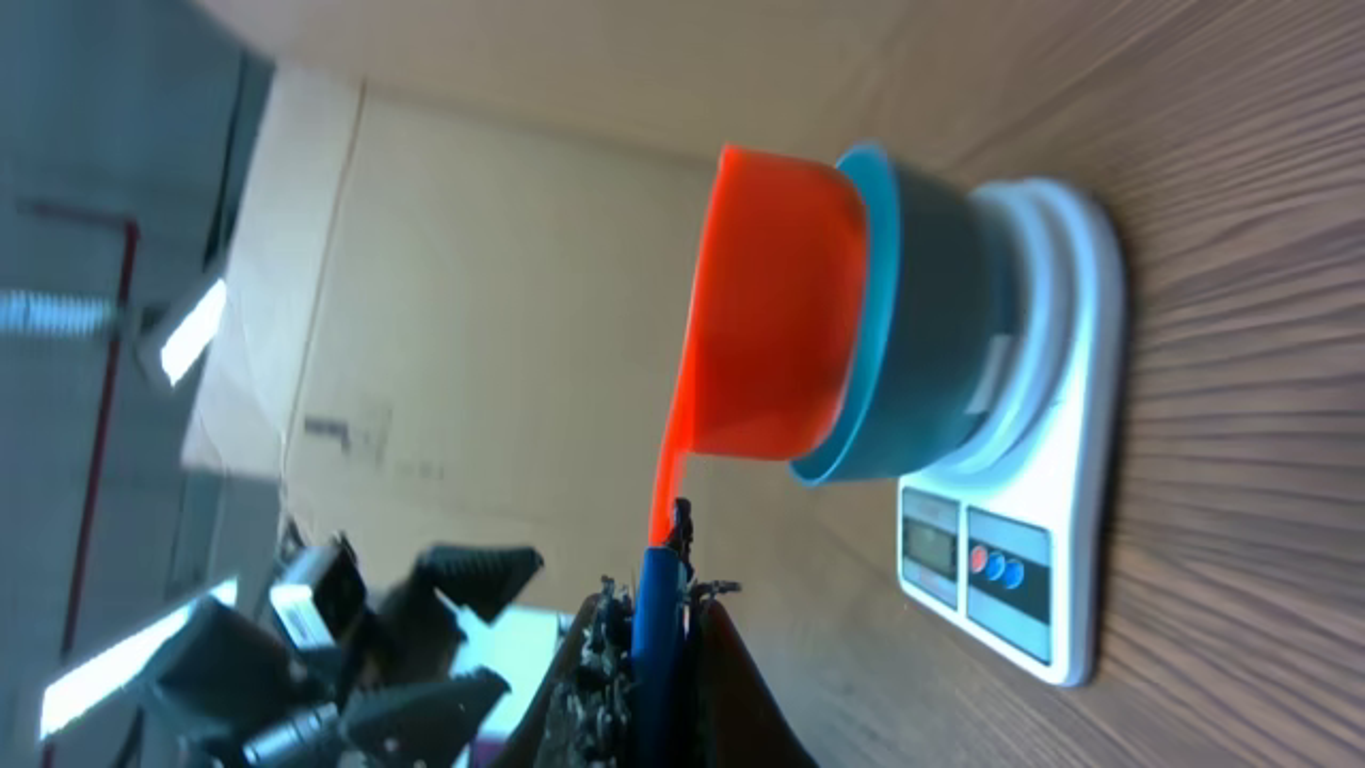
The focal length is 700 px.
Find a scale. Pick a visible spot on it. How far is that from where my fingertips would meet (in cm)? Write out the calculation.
Where the fingertips would meet: at (675, 635), depth: about 9.5 cm
Scale: at (1003, 504), depth: about 31.1 cm
Forward = object depth - fingertip depth = 31.1 - 9.5 = 21.6 cm
Right of the fingertips: about 14.7 cm
Down from the fingertips: about 2.1 cm
Distance = sqrt(forward^2 + right^2 + down^2) = sqrt(21.6^2 + 14.7^2 + 2.1^2) = 26.2 cm
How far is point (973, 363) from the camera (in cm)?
28.3
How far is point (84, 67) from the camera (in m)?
2.412
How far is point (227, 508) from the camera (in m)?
2.805
